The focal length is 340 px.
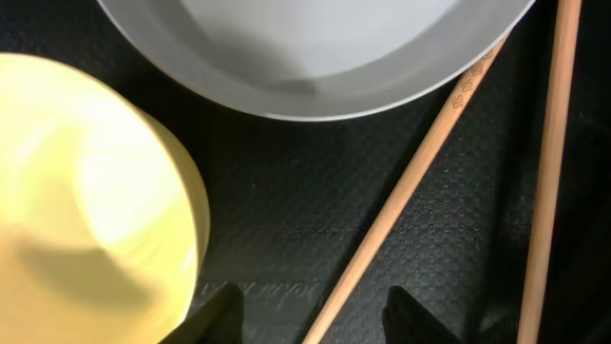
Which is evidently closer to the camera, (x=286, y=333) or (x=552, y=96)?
(x=552, y=96)

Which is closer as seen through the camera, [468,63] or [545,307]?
[468,63]

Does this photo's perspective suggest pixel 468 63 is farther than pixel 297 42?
No

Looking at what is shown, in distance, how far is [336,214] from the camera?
15.1 centimetres

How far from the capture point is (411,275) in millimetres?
151

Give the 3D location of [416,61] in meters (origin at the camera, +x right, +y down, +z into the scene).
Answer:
(0.043, -0.042, 0.131)

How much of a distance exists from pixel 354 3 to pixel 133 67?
0.323ft

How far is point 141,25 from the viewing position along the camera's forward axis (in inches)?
5.37

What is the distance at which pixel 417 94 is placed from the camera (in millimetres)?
125

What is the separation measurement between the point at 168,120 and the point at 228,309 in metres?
0.101

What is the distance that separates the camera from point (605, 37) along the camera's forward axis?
0.441 ft

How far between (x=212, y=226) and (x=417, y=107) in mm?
104

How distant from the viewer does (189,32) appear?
14.3 centimetres

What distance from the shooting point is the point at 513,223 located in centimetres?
14.4

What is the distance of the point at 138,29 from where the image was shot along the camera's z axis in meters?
0.135

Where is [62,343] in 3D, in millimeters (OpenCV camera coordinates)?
(-100, 70, 140)

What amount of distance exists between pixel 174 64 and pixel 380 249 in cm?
11.5

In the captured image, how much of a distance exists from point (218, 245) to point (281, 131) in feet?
0.194

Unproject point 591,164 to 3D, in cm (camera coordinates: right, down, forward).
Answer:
(11.9, -0.3, 13.9)

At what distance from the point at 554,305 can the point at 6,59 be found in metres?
0.225

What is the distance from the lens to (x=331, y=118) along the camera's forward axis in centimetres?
12.7
